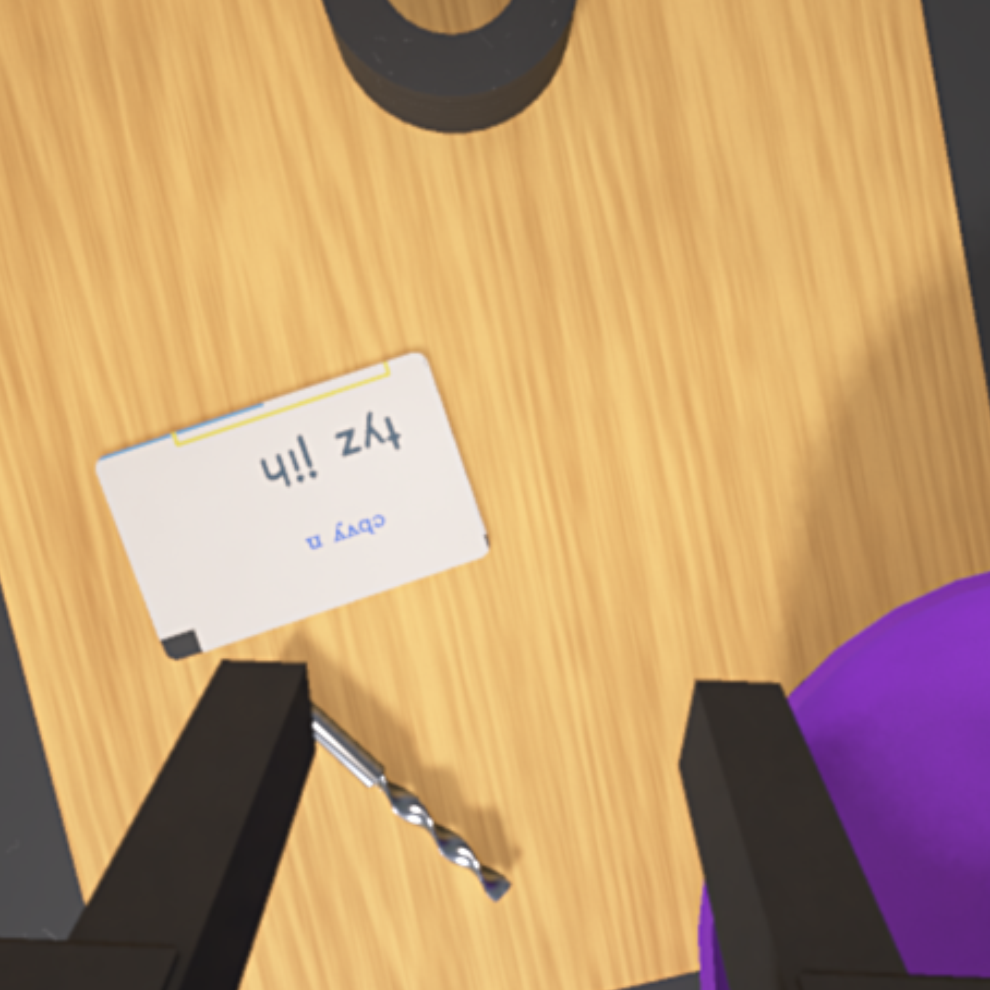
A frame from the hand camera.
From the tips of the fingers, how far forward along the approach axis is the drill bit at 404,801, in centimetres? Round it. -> 5
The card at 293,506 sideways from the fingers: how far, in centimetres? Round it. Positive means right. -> -5
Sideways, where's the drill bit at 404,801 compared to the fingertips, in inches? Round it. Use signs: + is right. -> -1
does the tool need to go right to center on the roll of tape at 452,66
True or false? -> false
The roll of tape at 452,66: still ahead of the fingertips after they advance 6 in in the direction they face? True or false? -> false
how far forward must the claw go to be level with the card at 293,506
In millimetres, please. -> 82
